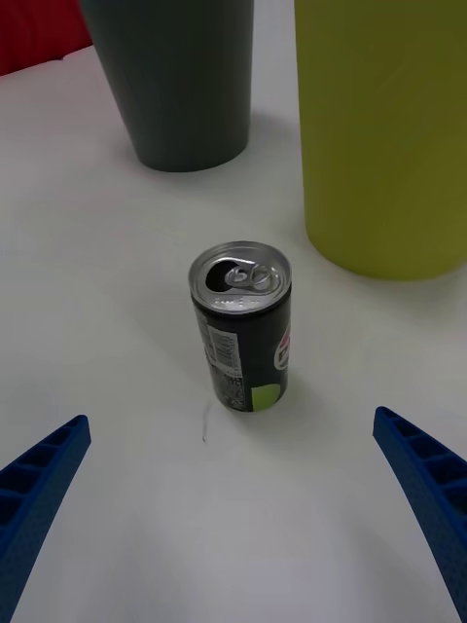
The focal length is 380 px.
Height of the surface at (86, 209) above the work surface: 0 millimeters
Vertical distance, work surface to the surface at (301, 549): 0 millimeters
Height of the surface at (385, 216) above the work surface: 65 millimeters
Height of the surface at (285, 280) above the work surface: 95 millimeters
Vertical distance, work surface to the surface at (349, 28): 176 millimeters
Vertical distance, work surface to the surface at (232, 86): 86 millimeters
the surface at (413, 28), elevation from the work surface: 178 millimeters
